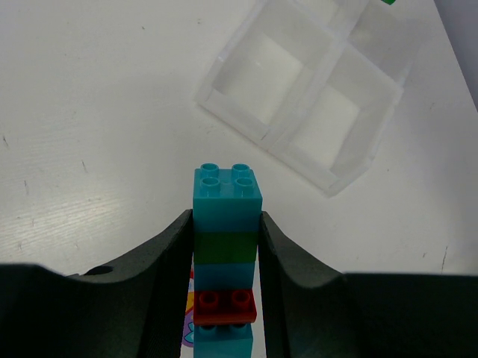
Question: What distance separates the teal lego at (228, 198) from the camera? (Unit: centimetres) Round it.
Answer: About 13 cm.

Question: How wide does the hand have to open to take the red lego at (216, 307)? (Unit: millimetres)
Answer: Somewhere near 15 mm.

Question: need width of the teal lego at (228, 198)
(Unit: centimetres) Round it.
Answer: 3 cm, roughly.

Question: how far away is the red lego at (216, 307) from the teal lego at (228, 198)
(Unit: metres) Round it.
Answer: My estimate is 0.06 m.

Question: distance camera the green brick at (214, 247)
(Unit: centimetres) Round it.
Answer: Maybe 14 cm.

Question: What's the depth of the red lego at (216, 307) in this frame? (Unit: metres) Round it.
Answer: 0.14 m or so.

